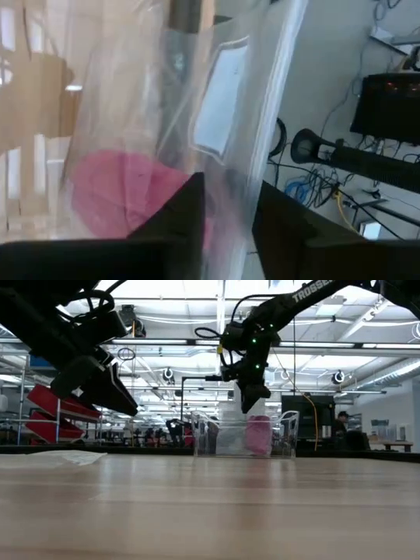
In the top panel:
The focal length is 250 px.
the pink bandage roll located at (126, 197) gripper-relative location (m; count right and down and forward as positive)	[-0.062, 0.042, 0.052]
